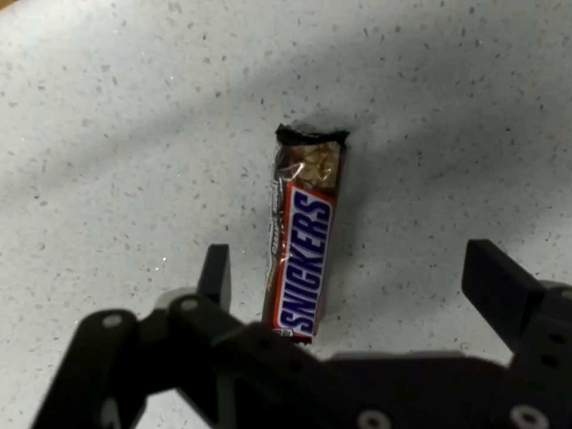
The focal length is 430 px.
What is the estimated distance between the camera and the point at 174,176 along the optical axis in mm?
211

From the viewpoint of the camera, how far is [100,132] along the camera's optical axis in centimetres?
19.9

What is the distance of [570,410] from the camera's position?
0.239ft

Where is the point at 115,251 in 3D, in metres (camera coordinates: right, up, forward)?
(-0.088, -0.019, 0.221)

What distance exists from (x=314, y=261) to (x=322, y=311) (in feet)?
0.161

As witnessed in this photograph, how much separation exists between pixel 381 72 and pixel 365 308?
0.423 ft

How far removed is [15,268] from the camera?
0.712ft

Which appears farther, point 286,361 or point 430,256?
point 430,256

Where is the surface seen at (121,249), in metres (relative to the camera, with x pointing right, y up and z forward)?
(-0.085, -0.018, 0.221)

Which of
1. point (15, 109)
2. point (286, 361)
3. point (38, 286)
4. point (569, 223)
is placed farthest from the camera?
point (569, 223)

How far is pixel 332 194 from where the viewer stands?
7.98 inches

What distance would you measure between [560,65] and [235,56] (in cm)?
15.7

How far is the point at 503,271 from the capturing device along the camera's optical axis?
134 mm

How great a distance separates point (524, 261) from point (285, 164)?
15.3cm

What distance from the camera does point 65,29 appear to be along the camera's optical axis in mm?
183

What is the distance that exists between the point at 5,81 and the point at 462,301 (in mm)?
261

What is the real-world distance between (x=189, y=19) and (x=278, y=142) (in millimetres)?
66

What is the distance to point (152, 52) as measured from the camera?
0.624ft

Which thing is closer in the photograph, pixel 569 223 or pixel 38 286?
pixel 38 286

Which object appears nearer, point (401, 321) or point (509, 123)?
point (509, 123)

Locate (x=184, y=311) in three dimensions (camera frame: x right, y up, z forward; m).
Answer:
(-0.025, -0.024, 0.107)

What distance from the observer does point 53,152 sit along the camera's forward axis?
20.0 centimetres

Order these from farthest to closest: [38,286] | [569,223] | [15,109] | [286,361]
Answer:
[569,223], [38,286], [15,109], [286,361]
